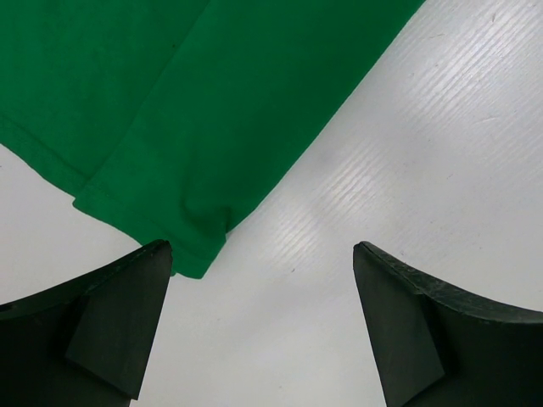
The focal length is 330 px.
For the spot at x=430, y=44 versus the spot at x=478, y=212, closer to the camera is the spot at x=430, y=44.
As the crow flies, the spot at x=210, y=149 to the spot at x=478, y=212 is nineteen centimetres.
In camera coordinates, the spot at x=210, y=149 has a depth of twenty-two centimetres.
